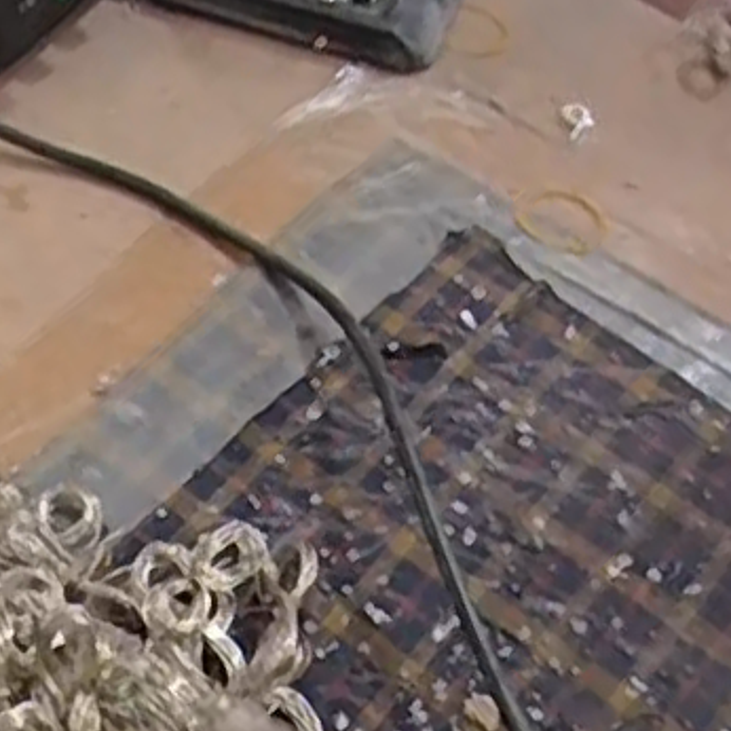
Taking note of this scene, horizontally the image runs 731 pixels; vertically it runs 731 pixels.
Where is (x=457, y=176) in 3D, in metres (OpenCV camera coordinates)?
(0.030, -0.063, 0.418)

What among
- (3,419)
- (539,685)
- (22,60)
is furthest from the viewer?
(22,60)

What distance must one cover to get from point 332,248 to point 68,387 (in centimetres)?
9.6

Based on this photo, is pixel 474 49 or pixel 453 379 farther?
pixel 474 49

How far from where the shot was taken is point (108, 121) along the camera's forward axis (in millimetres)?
424

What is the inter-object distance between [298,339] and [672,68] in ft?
0.637

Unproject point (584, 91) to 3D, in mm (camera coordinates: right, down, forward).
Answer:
(78, -97, 453)

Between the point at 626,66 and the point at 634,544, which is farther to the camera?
the point at 626,66

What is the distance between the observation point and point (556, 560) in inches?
13.01

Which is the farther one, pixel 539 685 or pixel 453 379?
pixel 453 379

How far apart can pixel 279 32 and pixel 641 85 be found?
13.3 cm

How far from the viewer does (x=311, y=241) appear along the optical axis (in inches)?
15.36

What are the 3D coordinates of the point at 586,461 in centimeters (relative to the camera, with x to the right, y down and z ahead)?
(6.4, 2.9, 35.2)

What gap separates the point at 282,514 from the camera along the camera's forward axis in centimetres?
33.1

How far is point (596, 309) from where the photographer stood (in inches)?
15.23

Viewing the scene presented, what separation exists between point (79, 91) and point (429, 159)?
125 millimetres

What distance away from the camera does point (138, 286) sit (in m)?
0.378

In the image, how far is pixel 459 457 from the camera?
0.347 meters

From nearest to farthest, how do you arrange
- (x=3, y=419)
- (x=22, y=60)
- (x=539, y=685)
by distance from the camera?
(x=539, y=685) → (x=3, y=419) → (x=22, y=60)

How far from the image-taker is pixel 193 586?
0.301 meters

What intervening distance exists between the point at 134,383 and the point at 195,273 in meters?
0.050

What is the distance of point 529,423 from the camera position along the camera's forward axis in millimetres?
358

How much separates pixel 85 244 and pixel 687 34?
237 mm
